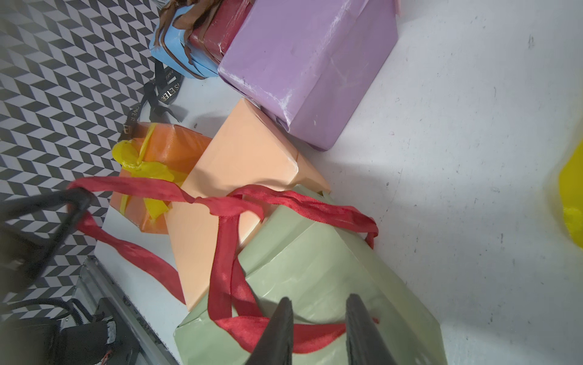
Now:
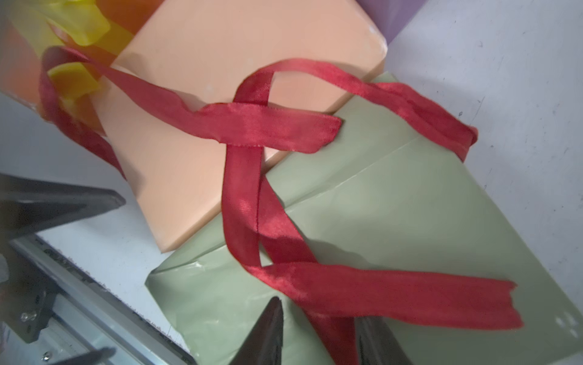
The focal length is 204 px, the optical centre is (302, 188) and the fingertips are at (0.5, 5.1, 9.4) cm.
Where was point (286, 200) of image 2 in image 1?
[247, 271]
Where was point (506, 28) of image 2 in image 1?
[409, 118]
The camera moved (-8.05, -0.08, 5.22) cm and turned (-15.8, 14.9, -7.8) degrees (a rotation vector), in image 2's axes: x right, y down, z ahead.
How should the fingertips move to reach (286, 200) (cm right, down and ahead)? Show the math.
Match in image 1: (247, 271)
Lens distortion: small
With the camera's turn undone = (247, 271) rotated by (15.8, -14.9, 7.8) degrees = (183, 204)
Disparity in x = 183 - 286 = -103 px
Pixels from centre = 183 - 302 = -119 px
Depth = (focal length * move right - pixels from centre * move ahead) / disparity = (204 * (-8.05) - (-119) * 5.22) / (-103) = (-1642.2 - (-621.18)) / (-103) = -1021.02 / (-103) = 9.9 cm
Right of the camera = (x - centre x) * depth / focal length = (286 - 302) * 9.9 / 204 = -0.8 cm
Down from the camera = (y - centre y) * depth / focal length = (200 - 188) * 9.9 / 204 = 0.6 cm
Offset = (right, down, depth) - fingertips = (-0.8, 0.6, 9.9) - (0.5, 5.1, 9.4) = (-1.3, -4.5, 0.5) cm
If I closed now, would that point be between the fingertips? no
